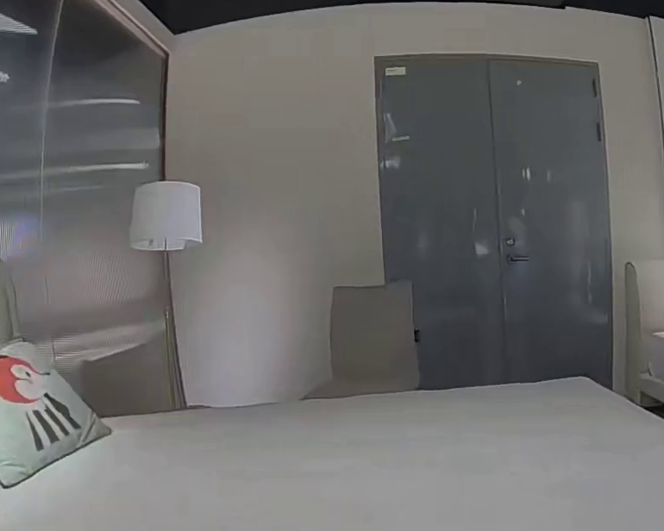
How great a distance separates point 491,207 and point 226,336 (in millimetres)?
1811

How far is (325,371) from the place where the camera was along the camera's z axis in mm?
2992

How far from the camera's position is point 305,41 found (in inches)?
123.87

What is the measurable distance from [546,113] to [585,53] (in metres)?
0.566

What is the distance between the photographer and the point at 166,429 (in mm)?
1270

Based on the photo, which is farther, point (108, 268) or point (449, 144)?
point (449, 144)

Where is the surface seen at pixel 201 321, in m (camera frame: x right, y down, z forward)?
(-0.839, 0.316, 3.119)

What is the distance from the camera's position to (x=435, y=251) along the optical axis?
295.4 centimetres

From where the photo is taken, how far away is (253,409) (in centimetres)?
136.8

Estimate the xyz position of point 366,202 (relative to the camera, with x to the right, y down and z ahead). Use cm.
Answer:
(19.5, -38.7, 302.4)

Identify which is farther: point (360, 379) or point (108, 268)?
point (108, 268)

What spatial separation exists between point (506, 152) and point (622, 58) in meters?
1.131

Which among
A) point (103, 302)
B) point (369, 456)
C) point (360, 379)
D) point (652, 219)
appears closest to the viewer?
point (369, 456)

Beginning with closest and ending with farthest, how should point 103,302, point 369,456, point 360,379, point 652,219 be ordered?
point 369,456, point 360,379, point 103,302, point 652,219

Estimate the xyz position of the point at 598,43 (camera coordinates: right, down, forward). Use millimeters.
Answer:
(1640, -1644, 2879)

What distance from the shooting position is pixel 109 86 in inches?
101.59

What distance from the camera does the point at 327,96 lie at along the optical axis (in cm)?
310.0

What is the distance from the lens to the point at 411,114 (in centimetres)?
302.2

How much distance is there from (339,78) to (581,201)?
1.706 meters

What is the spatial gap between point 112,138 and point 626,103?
3101 mm

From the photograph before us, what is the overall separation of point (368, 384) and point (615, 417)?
3.962 ft

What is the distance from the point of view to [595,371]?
108.91 inches

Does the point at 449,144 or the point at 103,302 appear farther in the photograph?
the point at 449,144
